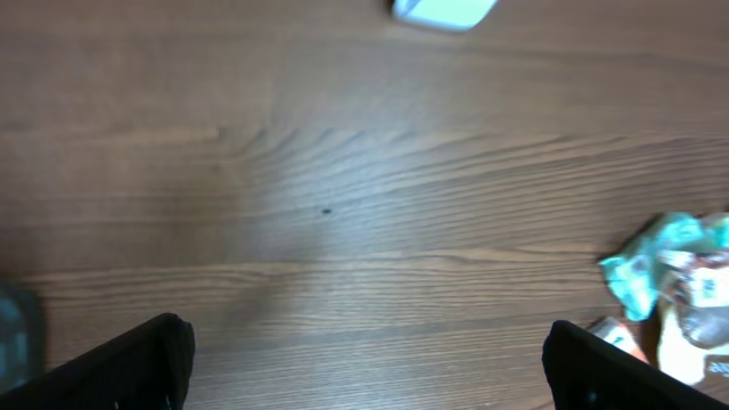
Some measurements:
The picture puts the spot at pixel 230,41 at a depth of 33.4 cm.
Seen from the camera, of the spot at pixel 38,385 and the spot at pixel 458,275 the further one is the spot at pixel 458,275.
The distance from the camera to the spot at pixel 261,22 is 34.1 cm.
